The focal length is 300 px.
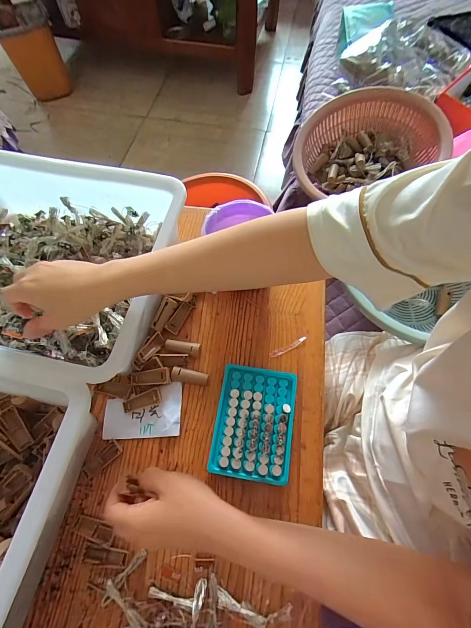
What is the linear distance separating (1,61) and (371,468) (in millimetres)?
2224

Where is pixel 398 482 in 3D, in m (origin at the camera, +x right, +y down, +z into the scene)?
(0.187, 0.194, 0.350)

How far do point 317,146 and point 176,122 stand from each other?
99.4 centimetres

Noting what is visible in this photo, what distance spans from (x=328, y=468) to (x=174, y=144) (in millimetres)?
1471

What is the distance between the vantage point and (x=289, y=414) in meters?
0.381

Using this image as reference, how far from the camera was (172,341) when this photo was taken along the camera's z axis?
1.429ft

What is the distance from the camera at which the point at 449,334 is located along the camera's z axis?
346 mm

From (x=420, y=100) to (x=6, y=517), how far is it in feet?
3.050

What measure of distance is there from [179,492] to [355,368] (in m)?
0.291

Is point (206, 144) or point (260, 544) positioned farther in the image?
point (206, 144)

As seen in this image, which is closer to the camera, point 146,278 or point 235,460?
point 146,278

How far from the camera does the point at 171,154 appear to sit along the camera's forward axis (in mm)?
1446

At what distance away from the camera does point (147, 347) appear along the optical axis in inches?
16.73

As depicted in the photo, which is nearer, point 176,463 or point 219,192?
point 176,463

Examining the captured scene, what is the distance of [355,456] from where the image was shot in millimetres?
408

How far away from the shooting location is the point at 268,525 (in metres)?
0.270

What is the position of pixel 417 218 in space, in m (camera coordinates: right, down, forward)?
(0.133, -0.070, 0.223)

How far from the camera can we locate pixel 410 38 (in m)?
0.690

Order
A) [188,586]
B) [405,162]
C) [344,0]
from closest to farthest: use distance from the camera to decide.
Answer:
1. [188,586]
2. [405,162]
3. [344,0]

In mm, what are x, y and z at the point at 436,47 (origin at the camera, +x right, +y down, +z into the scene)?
(450, -598, 684)

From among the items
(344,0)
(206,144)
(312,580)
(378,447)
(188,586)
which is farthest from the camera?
(206,144)

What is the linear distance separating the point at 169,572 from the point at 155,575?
0.017 meters

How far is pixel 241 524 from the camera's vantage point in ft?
0.863
